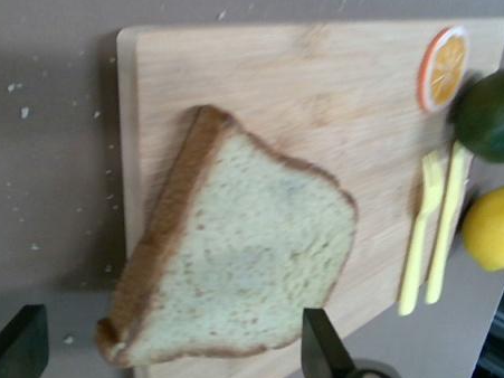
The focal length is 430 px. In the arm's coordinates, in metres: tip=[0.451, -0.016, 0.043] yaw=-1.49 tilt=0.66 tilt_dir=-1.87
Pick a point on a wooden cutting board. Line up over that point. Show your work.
Wooden cutting board: at (316, 81)
Spot straight below the gripper: (153, 292)
Offset right in the picture ~ 0.109 m
Offset up in the picture ~ 0.074 m
Picture right, in the arm's axes = (cos(yaw), sin(yaw)) = (cos(-1.49), sin(-1.49)) = (0.081, -0.997)
Picture up, in the arm's axes = (-sin(yaw), cos(yaw)) = (0.997, 0.081)
Move = offset right * picture right + offset up * picture up = 0.109 * (0.081, -0.997) + 0.074 * (0.997, 0.081) = (0.083, -0.103) m
Goal = tip + move = (0.451, -0.016) + (0.083, -0.103) = (0.534, -0.119) m
Length of the move = sqrt(0.083**2 + (-0.103)**2) = 0.132 m
Already lined up (within 0.02 m)? 0.132 >= 0.02, so no
